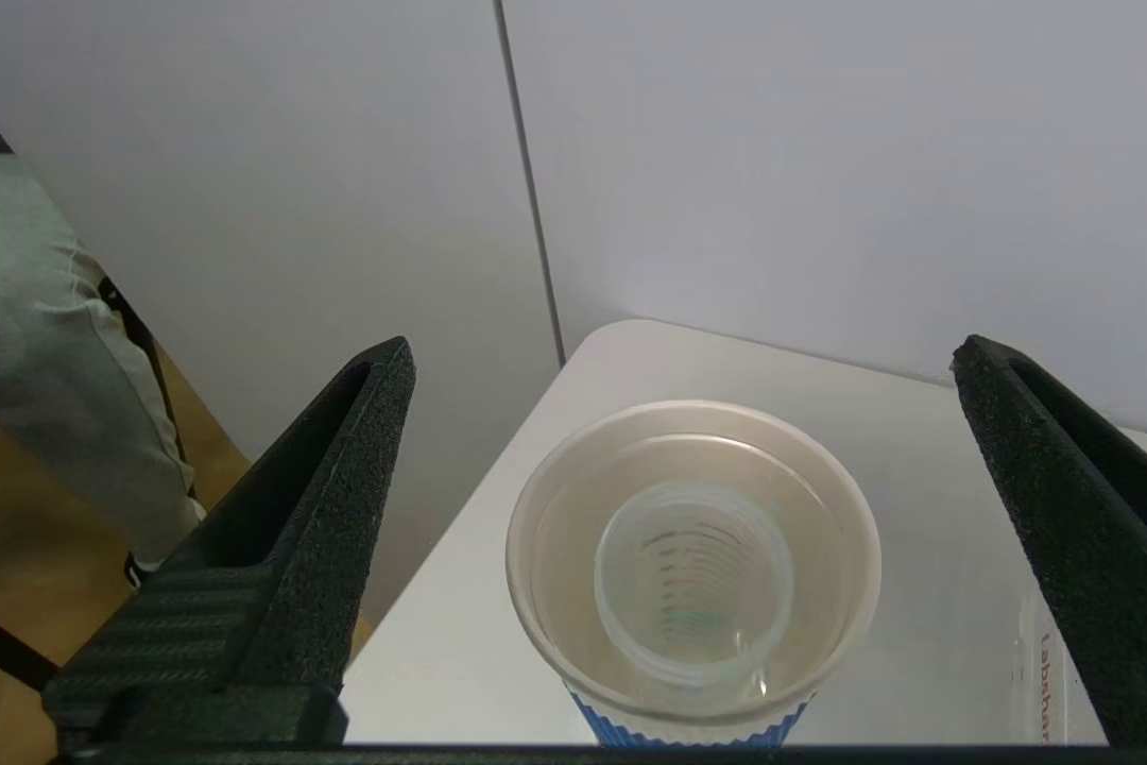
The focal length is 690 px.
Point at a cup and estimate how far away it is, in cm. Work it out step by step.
Pixel: (694, 568)
Edge pixels: (508, 573), (879, 573)
Size in the image = 879 - 508 = 371 px
Physical size: about 8.0 cm
Depth = focal length * physical size / size in the image = 690 * 8.0 / 371 = 14.9 cm
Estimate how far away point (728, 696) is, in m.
0.138
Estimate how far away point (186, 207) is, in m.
0.485
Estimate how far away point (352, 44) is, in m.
0.322
